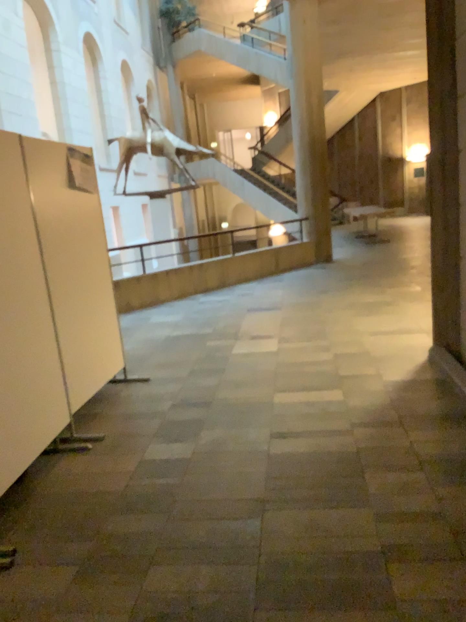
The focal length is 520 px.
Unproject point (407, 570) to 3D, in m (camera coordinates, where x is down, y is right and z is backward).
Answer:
(1.00, 0.67, -2.01)

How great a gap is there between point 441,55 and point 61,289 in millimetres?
3207

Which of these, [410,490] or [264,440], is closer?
[410,490]

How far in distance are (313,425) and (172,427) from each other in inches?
36.6

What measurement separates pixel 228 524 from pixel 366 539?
0.61 meters

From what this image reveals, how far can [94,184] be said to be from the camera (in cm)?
428

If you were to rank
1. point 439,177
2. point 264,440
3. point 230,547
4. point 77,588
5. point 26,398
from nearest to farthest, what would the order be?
point 77,588
point 230,547
point 26,398
point 264,440
point 439,177

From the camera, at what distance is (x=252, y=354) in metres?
4.90

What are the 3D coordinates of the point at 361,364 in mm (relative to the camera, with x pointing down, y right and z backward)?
(454, 1049, -4297)

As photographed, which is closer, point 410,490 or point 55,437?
point 410,490

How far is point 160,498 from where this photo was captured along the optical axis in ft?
8.73

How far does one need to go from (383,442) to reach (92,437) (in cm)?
183

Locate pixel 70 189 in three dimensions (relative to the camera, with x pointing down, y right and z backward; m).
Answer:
(-0.85, -1.17, -3.73)

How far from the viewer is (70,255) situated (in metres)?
3.66

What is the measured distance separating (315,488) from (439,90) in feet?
10.0

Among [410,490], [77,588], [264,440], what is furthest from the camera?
[264,440]

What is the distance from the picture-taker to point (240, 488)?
8.80 ft

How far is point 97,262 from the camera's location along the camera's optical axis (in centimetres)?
414

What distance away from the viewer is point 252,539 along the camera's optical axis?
2271mm

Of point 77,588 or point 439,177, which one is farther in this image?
point 439,177

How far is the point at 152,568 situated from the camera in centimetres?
215

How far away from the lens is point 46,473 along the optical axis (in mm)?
2996

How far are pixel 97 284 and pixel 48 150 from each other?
111 cm
